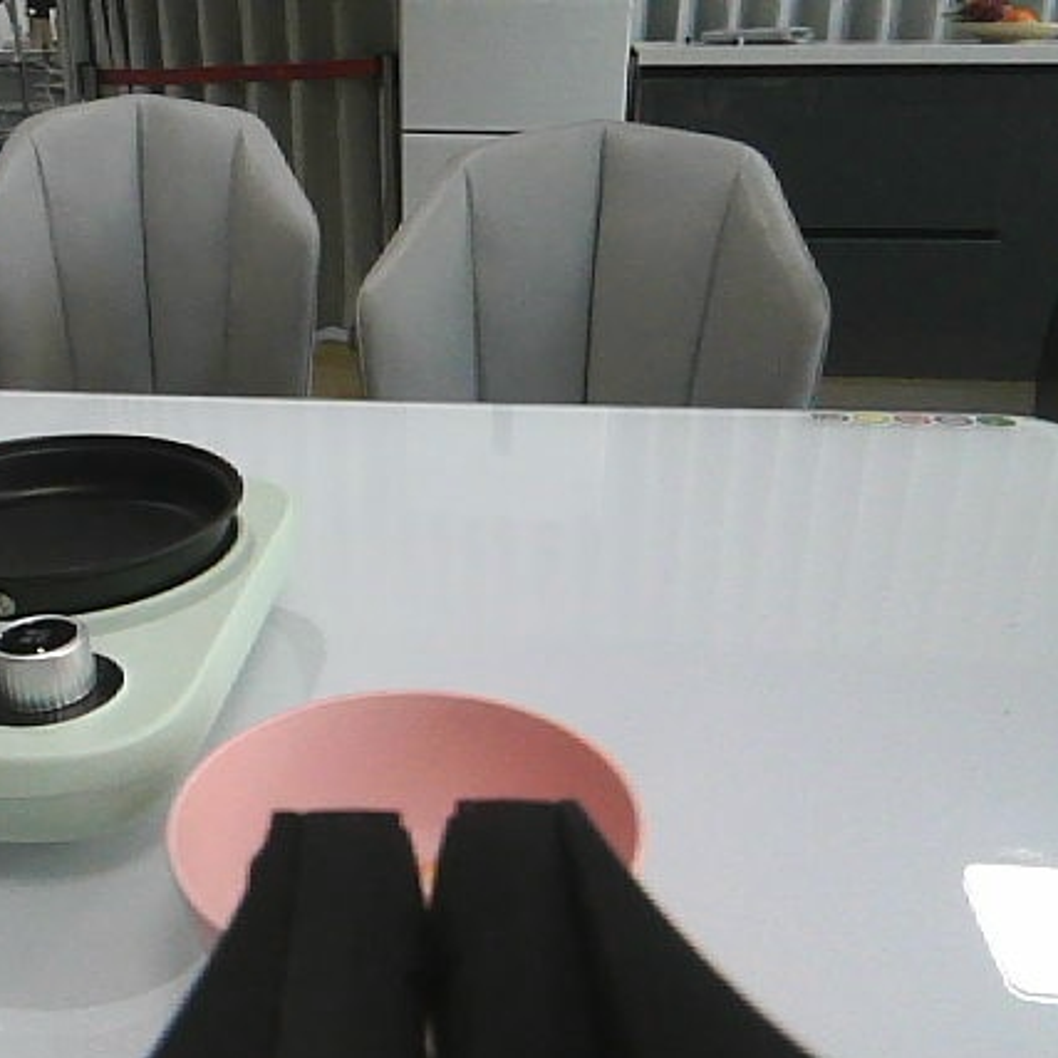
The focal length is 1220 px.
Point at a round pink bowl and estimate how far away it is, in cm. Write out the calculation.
Pixel: (410, 754)
Opposite edges: (167, 833), (609, 759)
Span in the image = sqrt((609 - 167)^2 + (833 - 759)^2) = 448 px
Physical span: about 13.0 cm
Depth = focal length * physical span / span in the image = 1220 * 13.0 / 448 = 35.4 cm
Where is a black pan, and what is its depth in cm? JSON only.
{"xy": [85, 521], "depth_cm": 54.6}
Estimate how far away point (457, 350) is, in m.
1.320
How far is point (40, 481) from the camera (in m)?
0.578
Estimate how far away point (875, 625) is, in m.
0.571
